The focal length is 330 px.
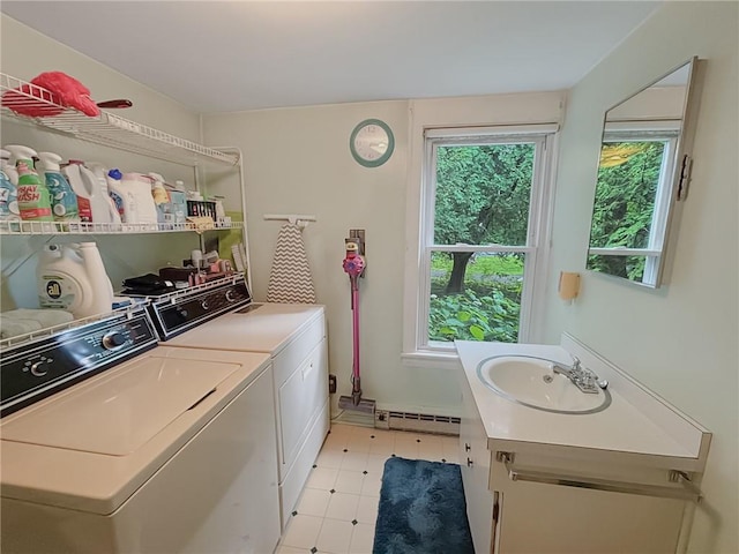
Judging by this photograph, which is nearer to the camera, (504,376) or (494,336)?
(504,376)

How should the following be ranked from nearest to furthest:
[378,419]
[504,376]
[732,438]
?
1. [732,438]
2. [504,376]
3. [378,419]

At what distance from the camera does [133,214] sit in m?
1.33

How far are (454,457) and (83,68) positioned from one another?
277 centimetres

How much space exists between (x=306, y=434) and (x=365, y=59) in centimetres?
189

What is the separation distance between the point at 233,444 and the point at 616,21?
200 cm

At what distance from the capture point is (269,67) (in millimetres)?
1540

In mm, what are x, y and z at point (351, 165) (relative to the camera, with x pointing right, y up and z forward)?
(-112, 699, 2053)

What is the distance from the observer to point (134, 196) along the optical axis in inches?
52.6

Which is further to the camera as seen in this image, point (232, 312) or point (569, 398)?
point (232, 312)

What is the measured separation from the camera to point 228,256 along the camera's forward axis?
2238 millimetres

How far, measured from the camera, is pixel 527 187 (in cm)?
201

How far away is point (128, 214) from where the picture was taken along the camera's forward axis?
1.31 m

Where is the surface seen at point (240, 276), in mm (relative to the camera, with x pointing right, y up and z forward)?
(-818, 4, 2080)

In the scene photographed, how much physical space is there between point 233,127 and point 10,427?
6.21 ft

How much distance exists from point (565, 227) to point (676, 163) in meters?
0.76

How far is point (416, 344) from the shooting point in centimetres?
219

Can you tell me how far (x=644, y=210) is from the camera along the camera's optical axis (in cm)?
116

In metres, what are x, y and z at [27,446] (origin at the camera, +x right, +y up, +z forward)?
(-0.80, -0.39, 0.76)

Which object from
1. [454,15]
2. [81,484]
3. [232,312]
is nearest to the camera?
[81,484]

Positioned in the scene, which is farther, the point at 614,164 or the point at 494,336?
the point at 494,336

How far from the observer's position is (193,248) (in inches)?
83.4

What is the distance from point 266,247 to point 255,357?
1.13 m
